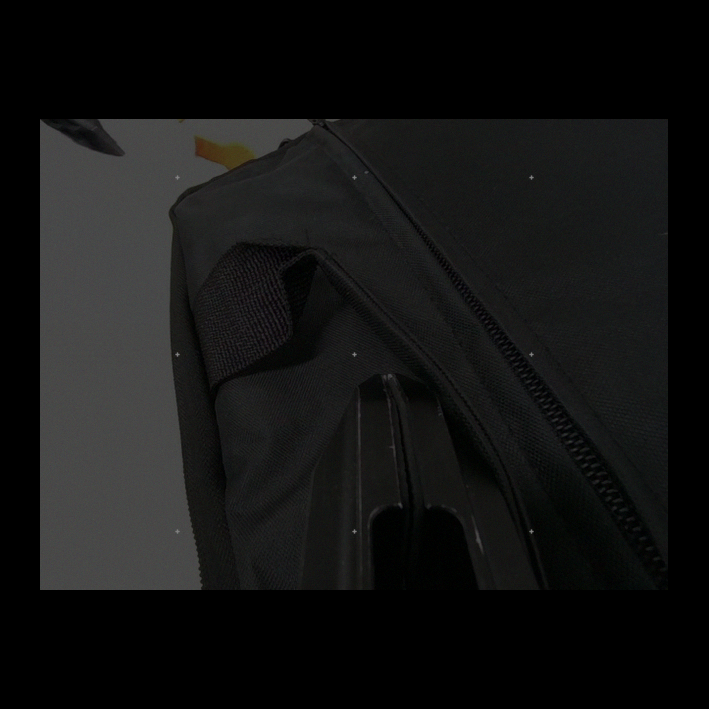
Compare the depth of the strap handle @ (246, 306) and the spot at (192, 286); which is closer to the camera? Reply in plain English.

The strap handle @ (246, 306), I think.

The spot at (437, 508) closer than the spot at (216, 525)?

yes

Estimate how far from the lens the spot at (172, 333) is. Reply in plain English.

Somewhere near 12.9 cm.

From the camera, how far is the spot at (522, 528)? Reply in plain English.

Around 6.7 cm.

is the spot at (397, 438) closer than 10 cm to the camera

yes

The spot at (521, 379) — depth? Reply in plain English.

Approximately 7.9 cm.

